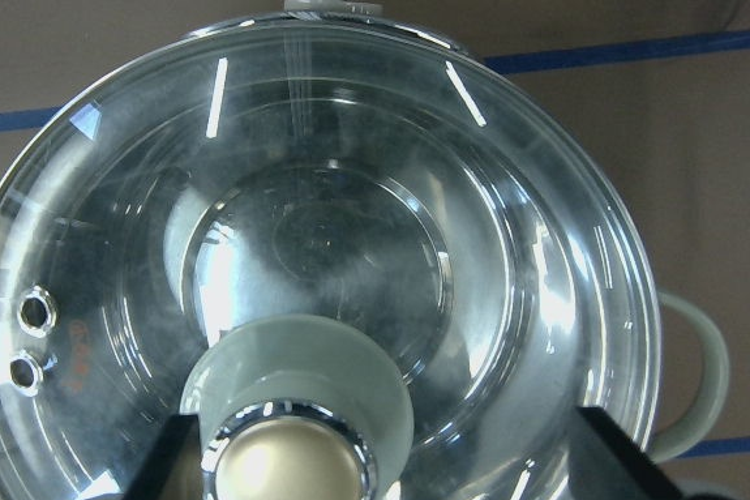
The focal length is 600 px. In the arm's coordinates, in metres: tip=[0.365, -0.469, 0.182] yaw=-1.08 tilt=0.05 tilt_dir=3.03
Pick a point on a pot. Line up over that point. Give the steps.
Pot: at (301, 217)
Spot straight below the gripper: (380, 409)
Error right in the image ≈ -0.028 m
Error up in the image ≈ 0.039 m
Image right, in the arm's axes = (cos(yaw), sin(yaw)) = (cos(-1.08), sin(-1.08)) = (0.471, -0.882)
Image up, in the arm's axes = (-sin(yaw), cos(yaw)) = (0.882, 0.471)
Move = error right · image right + error up · image up = -0.028 · (0.471, -0.882) + 0.039 · (0.882, 0.471) = (0.021, 0.043) m
Target = tip + move = (0.365, -0.469) + (0.021, 0.043) = (0.386, -0.426) m
Length of the move = √(0.021² + 0.043²) = 0.048 m
Lined up to begin with (within 0.02 m)? 0.048 ≥ 0.02, so no
